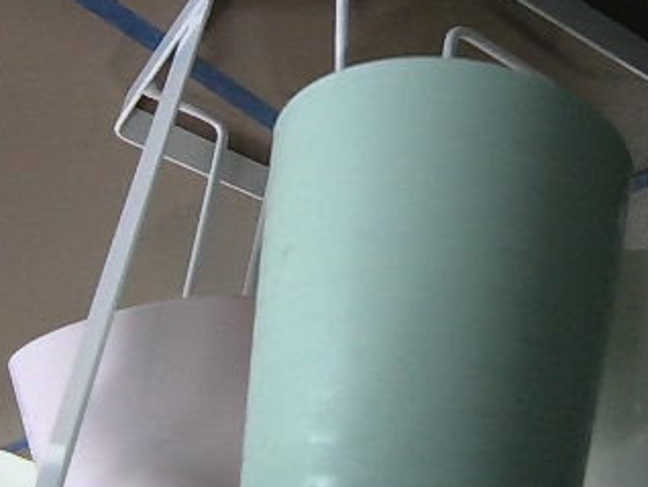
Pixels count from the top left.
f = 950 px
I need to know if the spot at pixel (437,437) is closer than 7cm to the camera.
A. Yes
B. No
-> B
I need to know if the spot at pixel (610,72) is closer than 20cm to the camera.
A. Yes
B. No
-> B
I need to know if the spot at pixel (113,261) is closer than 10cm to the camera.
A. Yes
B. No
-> B
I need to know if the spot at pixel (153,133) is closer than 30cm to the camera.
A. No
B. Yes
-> B
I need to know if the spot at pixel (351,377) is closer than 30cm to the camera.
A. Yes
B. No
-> A
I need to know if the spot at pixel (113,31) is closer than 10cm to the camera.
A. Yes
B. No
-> B
